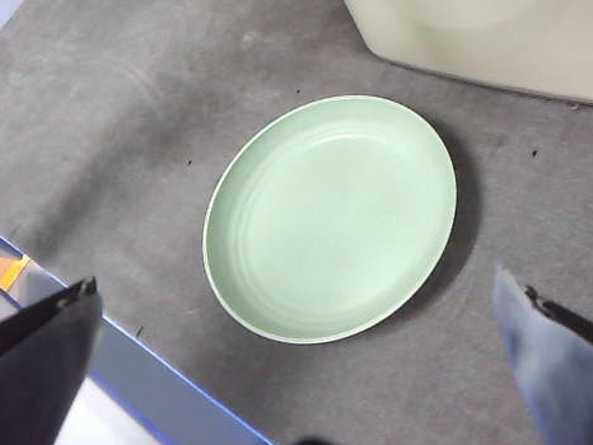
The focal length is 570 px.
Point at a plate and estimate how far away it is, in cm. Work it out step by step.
Location: (332, 210)
Edge pixels: (232, 316), (427, 122)
Apparent size = √((427 − 232)² + (316 − 122)²) = 275 px
True size ≈ 19.6 cm
Depth = focal length × true size / apparent size = 570 × 19.6 / 275 = 40.6 cm
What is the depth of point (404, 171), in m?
0.41
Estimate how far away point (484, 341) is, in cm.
35.0
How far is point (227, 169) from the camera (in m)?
0.47
